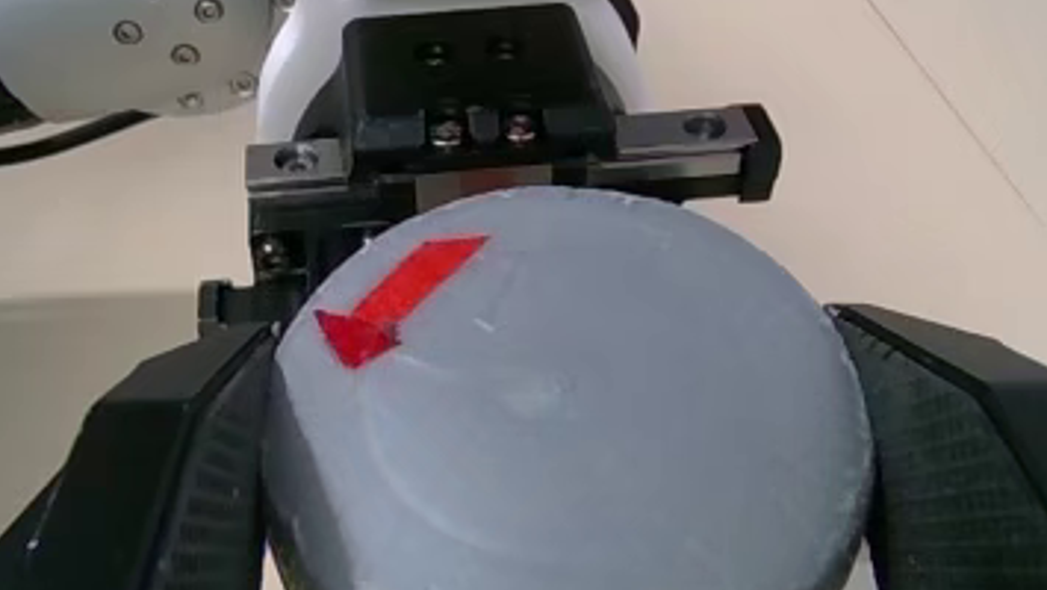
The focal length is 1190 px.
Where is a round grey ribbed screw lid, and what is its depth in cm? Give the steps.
Location: (558, 426)
Opposite edges: (266, 469), (868, 469)
Apparent size = 868 − 266 = 602 px
Actual size ≈ 4.5 cm
Distance = focal length × actual size ÷ apparent size = 1190 × 4.5 ÷ 602 = 8.9 cm
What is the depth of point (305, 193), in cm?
15.9
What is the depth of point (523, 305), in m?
0.098
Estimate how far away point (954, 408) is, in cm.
8.0
